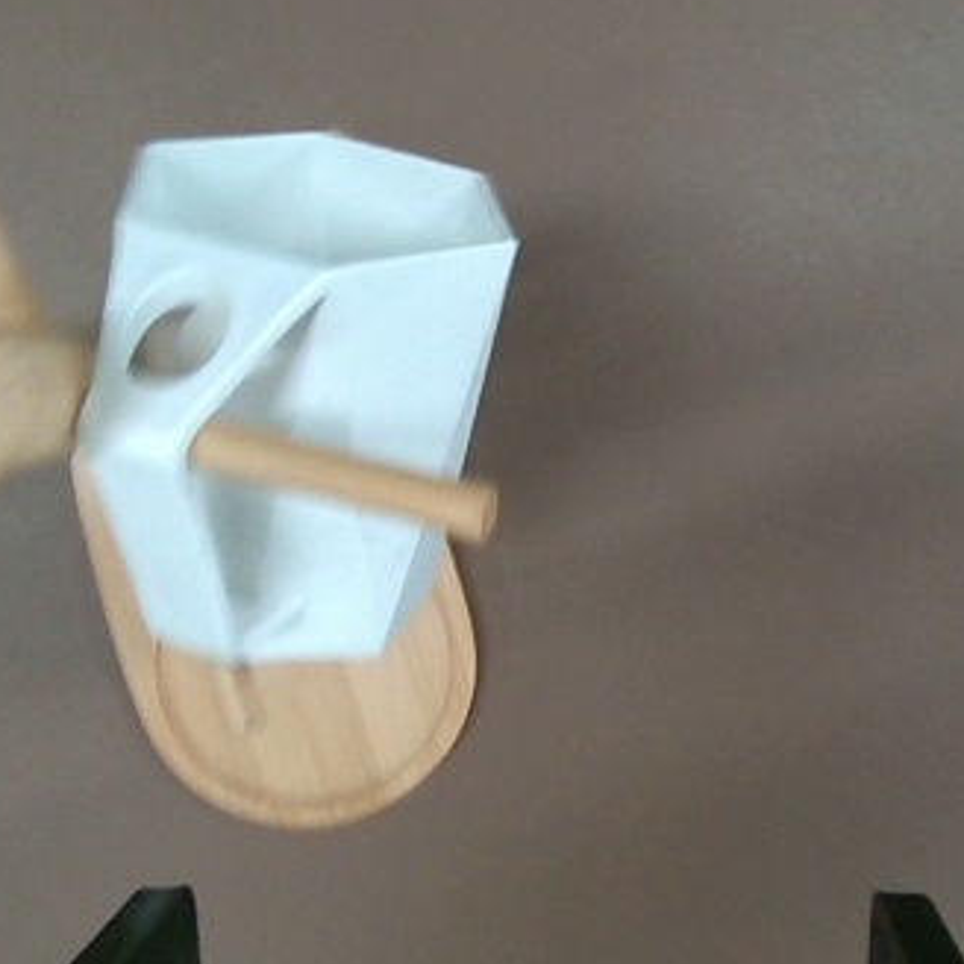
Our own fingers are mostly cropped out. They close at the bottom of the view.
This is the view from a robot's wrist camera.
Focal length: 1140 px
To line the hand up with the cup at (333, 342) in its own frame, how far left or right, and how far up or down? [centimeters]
left 4.1cm, up 9.3cm
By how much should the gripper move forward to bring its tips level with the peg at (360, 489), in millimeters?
36mm
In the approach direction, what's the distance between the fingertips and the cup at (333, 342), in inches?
2.3in
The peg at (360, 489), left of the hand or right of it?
left
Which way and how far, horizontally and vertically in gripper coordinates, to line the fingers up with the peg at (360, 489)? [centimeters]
left 3.2cm, up 6.6cm
